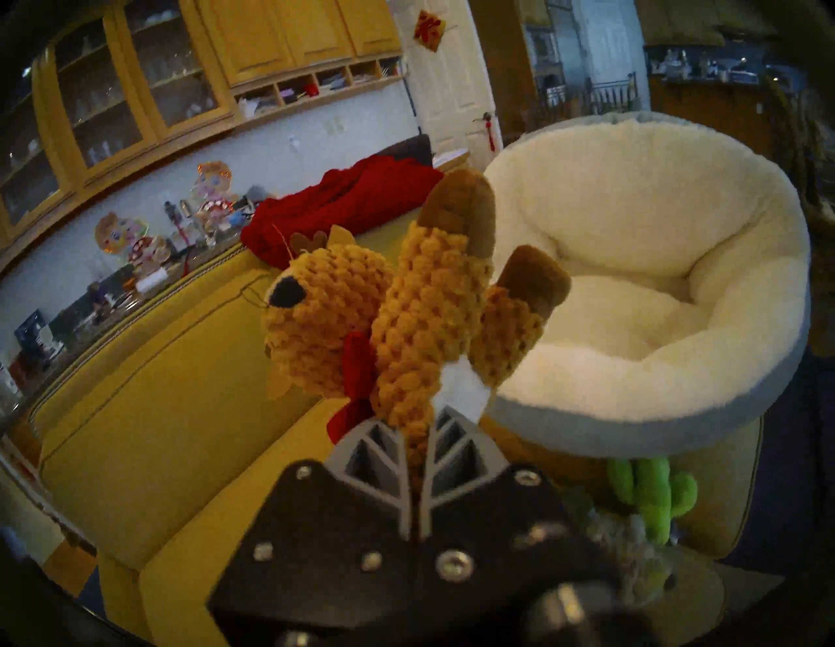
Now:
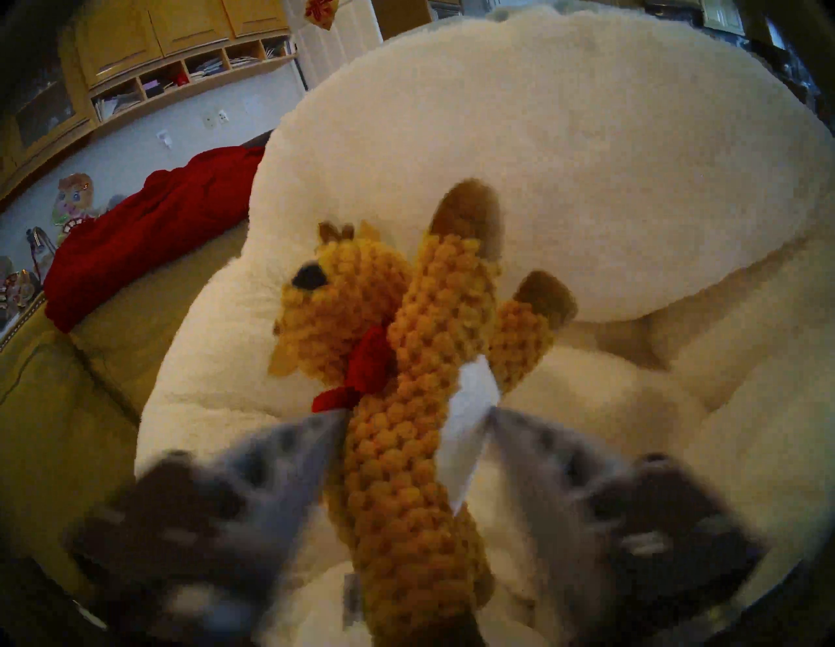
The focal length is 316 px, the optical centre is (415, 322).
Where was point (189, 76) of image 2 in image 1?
[319, 88]
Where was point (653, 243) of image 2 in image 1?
[674, 222]
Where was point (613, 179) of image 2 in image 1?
[656, 194]
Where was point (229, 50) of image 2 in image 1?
[351, 67]
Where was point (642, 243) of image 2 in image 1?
[669, 221]
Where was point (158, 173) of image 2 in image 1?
[332, 171]
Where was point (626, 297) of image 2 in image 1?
[665, 249]
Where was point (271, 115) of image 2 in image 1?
[383, 129]
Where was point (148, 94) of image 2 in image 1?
[285, 101]
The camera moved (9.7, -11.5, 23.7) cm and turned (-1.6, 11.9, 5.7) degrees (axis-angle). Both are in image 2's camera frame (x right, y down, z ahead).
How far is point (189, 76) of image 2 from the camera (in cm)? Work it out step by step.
Same point in image 1: (319, 88)
Lens distortion: too large to triangulate
Depth ≈ 129.1 cm
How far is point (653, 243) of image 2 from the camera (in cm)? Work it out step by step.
Same point in image 1: (674, 222)
Lens distortion: too large to triangulate
Depth ≈ 14.8 cm
